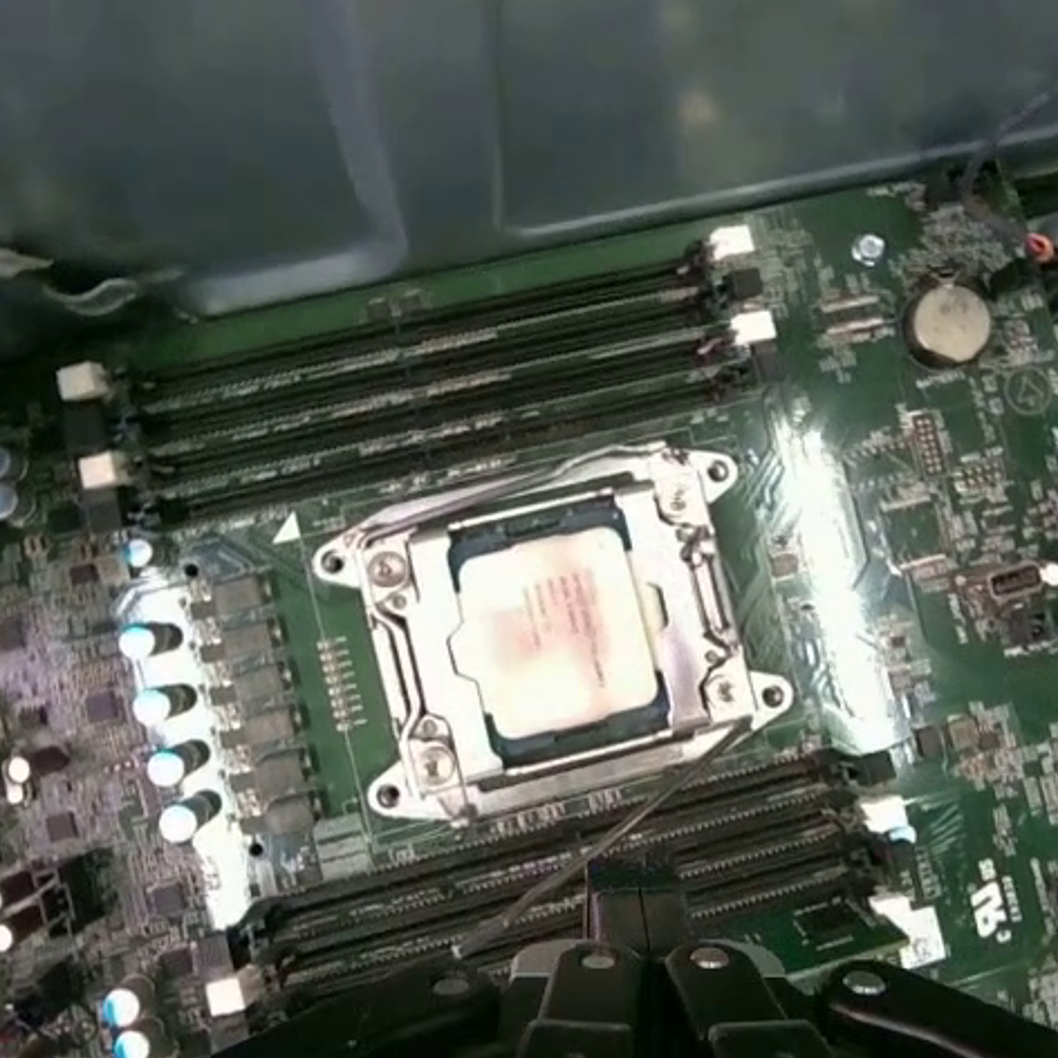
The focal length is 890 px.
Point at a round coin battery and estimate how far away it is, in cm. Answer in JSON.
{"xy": [944, 321], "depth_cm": 22.0}
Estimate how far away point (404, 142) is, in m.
0.159
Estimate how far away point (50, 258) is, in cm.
17.3
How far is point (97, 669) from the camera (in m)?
0.203
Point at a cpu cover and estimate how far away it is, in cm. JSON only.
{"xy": [411, 619], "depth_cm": 20.5}
